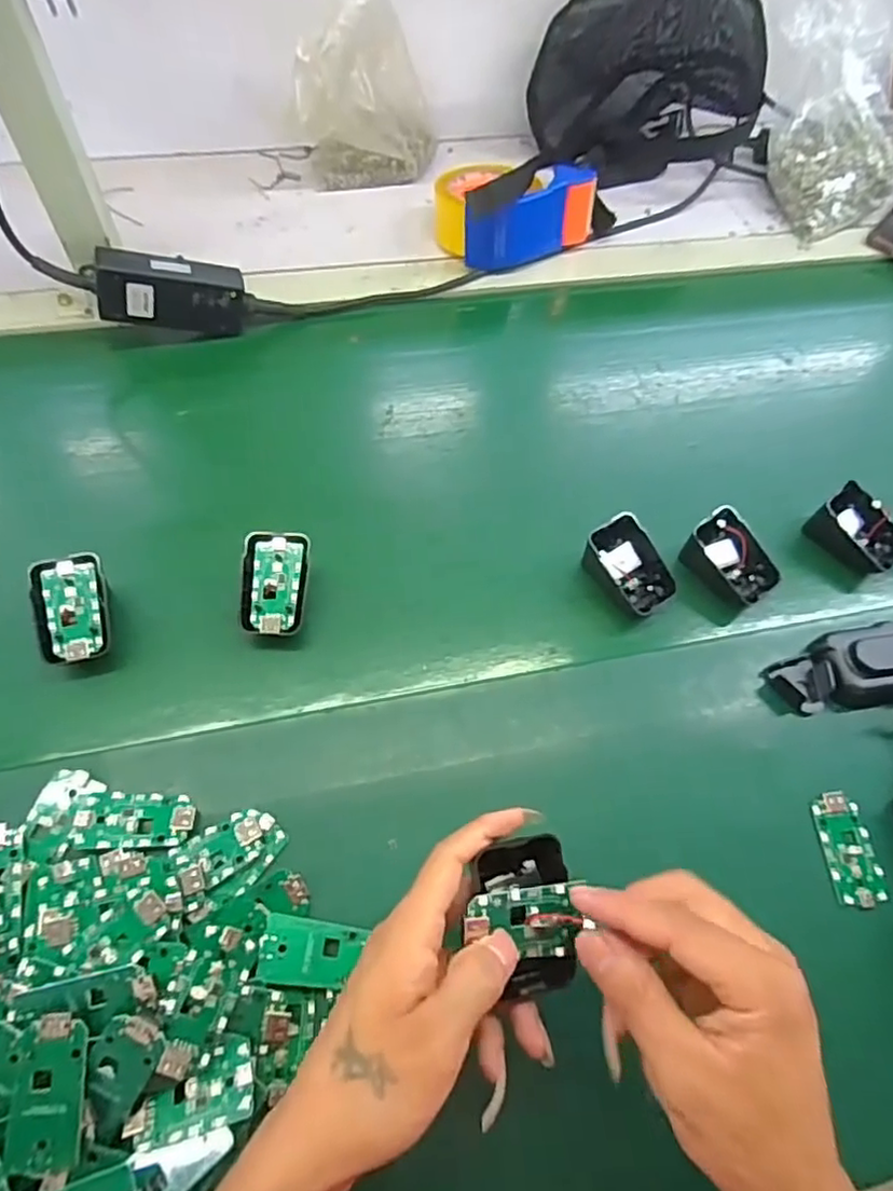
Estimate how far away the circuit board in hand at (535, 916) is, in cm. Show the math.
Opposite edges: (462, 932), (592, 923)
Actual size ≈ 5.9 cm
Apparent size = √((592 − 462)² + (932 − 923)²) = 130 px
Focal length ≈ 650 px
Distance from the camera = focal length × actual size ÷ apparent size = 650 × 5.9 ÷ 130 = 29.5 cm
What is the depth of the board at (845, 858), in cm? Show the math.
Opposite edges: (825, 792), (871, 910)
Actual size ≈ 7.8 cm
Apparent size = √((871 − 825)² + (910 − 792)²) = 127 px
Distance from the camera = focal length × actual size ÷ apparent size = 650 × 7.8 ÷ 127 = 39.9 cm
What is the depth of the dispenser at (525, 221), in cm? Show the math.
Opposite edges: (434, 218), (592, 218)
Actual size ≈ 15.8 cm
Apparent size = 592 − 434 = 158 px
Distance from the camera = focal length × actual size ÷ apparent size = 650 × 15.8 ÷ 158 = 65.0 cm
